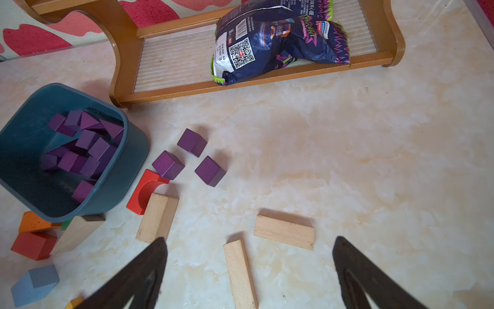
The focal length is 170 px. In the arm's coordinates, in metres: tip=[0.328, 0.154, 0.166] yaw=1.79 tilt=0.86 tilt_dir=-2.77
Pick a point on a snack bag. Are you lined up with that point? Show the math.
Snack bag: pixel (280, 40)
Spot straight below the gripper: (268, 233)
Gap right in the image ≈ 0.031 m
Gap up in the image ≈ 0.237 m
Image right, in the arm's axes = (cos(yaw), sin(yaw)) = (cos(1.79), sin(1.79)) = (-0.217, 0.976)
Image up, in the arm's axes = (-sin(yaw), cos(yaw)) = (-0.976, -0.217)
Move = gap right × image right + gap up × image up = 0.031 × (-0.217, 0.976) + 0.237 × (-0.976, -0.217) = (-0.238, -0.021) m
Goal = tip + move = (0.328, 0.154) + (-0.238, -0.021) = (0.090, 0.133) m
Length of the move = √((-0.238)² + (-0.021)²) = 0.239 m
Lined up (within 0.02 m)? 0.239 ≥ 0.02, so no
